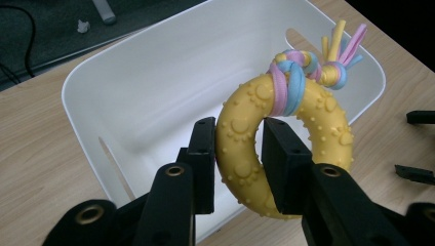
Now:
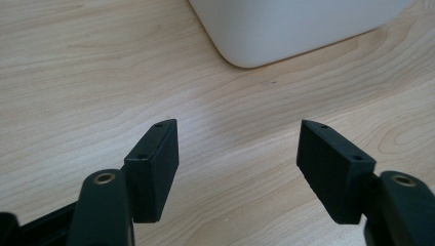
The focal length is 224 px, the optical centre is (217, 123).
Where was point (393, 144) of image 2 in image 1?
out of view
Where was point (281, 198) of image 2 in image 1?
out of view
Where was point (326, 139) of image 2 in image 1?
on the gripper
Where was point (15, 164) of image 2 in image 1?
out of view
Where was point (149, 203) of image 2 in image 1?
on the gripper
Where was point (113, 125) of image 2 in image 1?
out of view
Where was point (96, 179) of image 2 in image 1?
on the gripper
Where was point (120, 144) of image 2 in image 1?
out of view
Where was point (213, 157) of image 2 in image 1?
out of view
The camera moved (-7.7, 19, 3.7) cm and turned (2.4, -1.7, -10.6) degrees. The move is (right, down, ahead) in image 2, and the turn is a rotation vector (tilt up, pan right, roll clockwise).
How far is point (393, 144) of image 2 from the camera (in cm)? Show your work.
Match in image 1: out of view, so can't triangulate
Depth by eye ~ 22.3 cm
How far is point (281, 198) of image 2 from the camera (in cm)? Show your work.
Match in image 1: out of view, so can't triangulate
Depth by eye ~ 19.0 cm
